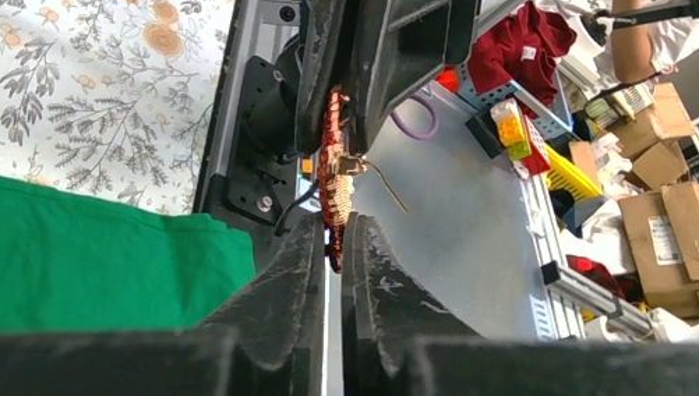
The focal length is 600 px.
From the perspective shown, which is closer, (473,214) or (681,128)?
(473,214)

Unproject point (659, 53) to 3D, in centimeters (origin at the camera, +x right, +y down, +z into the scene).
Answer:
(87.4, -40.7, 165.5)

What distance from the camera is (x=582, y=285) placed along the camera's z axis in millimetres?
861

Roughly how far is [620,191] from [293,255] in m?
3.15

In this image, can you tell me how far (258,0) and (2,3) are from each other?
30.8 cm

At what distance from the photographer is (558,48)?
1009mm

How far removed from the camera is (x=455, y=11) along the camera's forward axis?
0.20 metres

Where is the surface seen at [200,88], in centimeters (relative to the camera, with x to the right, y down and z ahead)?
(-14.4, -10.6, 57.2)

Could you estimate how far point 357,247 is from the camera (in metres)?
0.11

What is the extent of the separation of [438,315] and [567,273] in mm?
820

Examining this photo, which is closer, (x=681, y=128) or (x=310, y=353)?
(x=310, y=353)

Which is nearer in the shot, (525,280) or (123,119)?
(123,119)

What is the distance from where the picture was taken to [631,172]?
129.36 inches

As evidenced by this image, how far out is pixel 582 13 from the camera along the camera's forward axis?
1.31 meters

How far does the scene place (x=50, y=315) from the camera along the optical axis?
1.251 ft

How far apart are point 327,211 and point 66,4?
1.557 feet

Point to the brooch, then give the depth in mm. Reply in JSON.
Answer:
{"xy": [335, 168], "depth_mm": 142}

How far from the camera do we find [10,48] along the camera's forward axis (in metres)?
0.45
